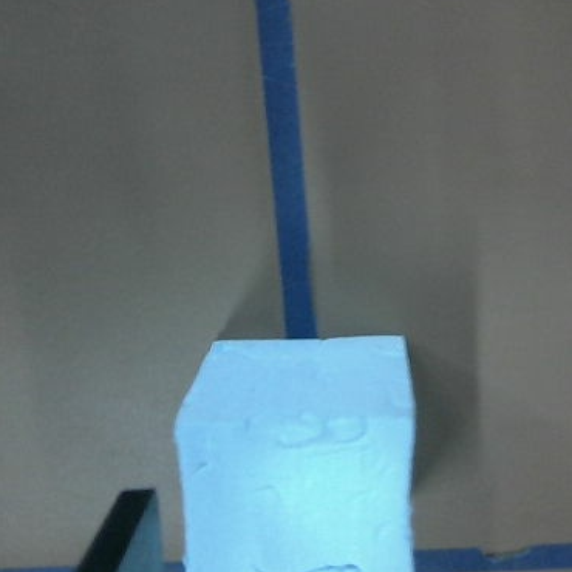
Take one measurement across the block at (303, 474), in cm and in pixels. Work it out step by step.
Physical size: about 5.7 cm
Endpoints: (181, 476), (410, 474)
Apparent size = sqrt((410 - 181)^2 + (476 - 474)^2) = 229 px
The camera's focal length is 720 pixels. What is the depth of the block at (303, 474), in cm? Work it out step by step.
Distance = focal length * physical size / apparent size = 720 * 5.7 / 229 = 17.9 cm
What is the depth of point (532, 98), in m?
0.210
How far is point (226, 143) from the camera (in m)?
0.219
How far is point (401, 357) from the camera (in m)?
0.212
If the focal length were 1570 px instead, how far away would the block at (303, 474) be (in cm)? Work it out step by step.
Distance = focal length * physical size / apparent size = 1570 * 5.7 / 229 = 39.1 cm
